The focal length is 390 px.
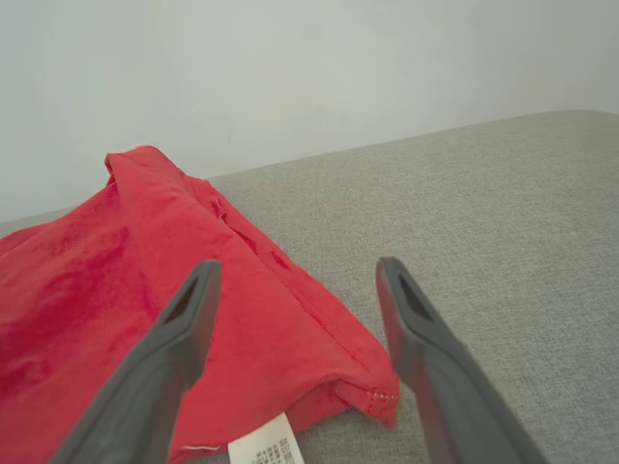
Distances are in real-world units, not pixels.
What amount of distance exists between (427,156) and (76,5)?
1.720 ft

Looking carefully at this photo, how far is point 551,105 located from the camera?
2.010 ft

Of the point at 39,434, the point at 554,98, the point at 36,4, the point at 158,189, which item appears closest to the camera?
the point at 39,434

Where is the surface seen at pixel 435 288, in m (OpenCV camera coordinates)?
(0.076, 0.034, 0.228)

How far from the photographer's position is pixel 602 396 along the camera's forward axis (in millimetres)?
160

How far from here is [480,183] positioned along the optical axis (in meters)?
0.322

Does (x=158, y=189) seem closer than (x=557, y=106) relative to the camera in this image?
Yes

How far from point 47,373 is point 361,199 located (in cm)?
25.4

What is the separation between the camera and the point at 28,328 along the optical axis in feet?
0.775

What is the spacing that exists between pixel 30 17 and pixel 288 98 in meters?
0.376

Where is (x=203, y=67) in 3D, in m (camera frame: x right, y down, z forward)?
(-0.155, -0.242, 0.594)

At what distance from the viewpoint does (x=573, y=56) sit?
0.580m

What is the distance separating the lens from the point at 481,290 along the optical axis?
0.724 ft

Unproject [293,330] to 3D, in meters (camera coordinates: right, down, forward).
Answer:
(-0.007, 0.047, 0.184)

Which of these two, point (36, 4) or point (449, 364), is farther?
point (36, 4)

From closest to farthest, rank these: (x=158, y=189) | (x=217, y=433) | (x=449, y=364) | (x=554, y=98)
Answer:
(x=449, y=364), (x=217, y=433), (x=158, y=189), (x=554, y=98)

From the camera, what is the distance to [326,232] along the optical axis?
299 mm

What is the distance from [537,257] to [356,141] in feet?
1.453

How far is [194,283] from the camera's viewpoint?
10.0 centimetres

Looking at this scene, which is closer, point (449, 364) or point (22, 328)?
point (449, 364)

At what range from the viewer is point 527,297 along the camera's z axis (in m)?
0.211

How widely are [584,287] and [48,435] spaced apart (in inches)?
11.60

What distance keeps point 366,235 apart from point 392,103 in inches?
15.63
